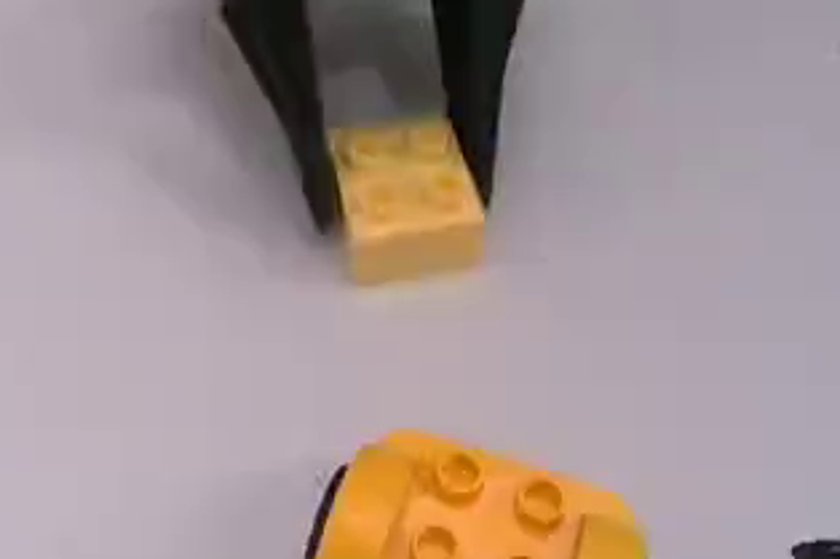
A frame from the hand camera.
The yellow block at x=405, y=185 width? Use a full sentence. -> The real width of the yellow block at x=405, y=185 is roughly 3.2cm.
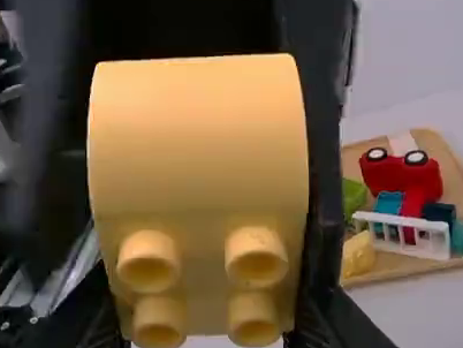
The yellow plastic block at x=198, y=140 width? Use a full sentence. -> The real width of the yellow plastic block at x=198, y=140 is roughly 3.1cm.
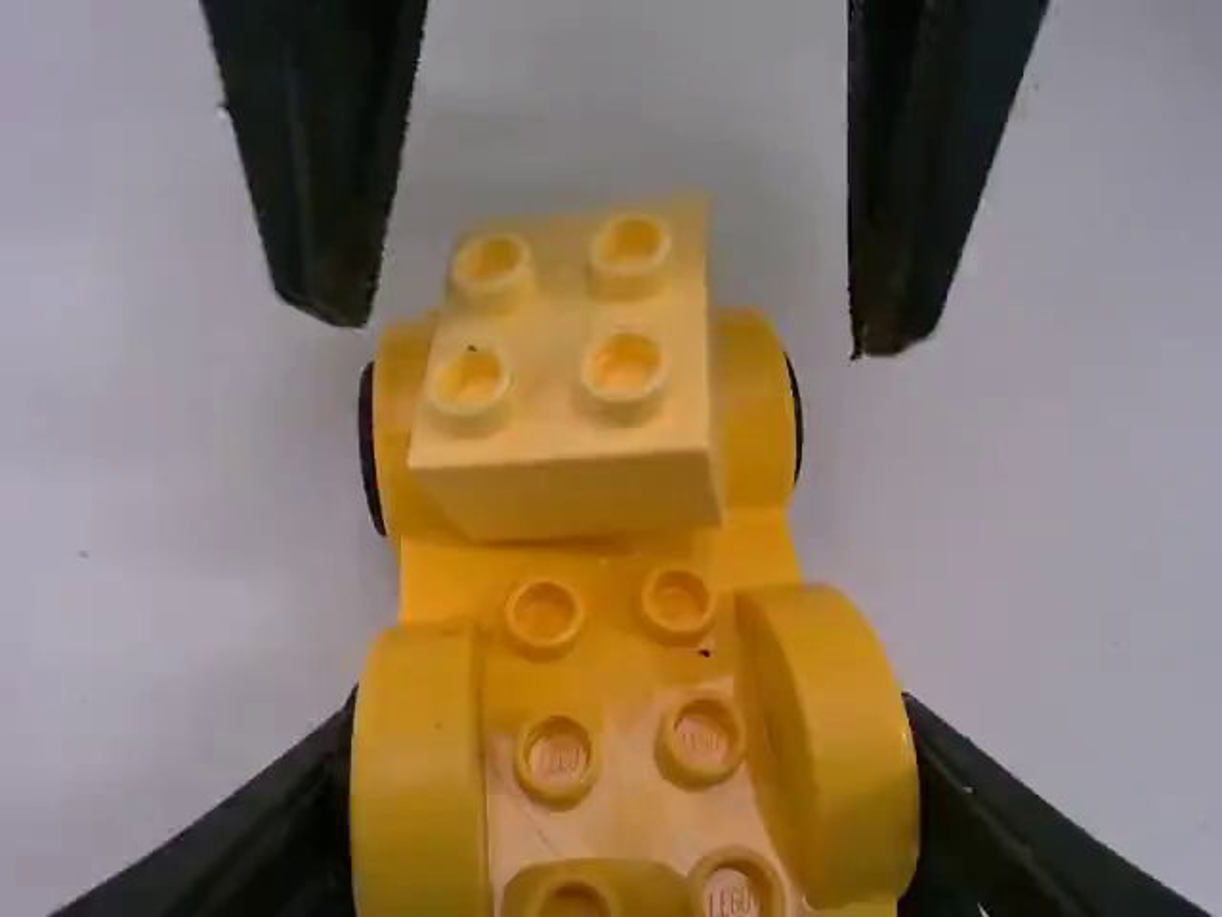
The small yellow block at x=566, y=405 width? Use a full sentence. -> The real width of the small yellow block at x=566, y=405 is roughly 3.0cm.
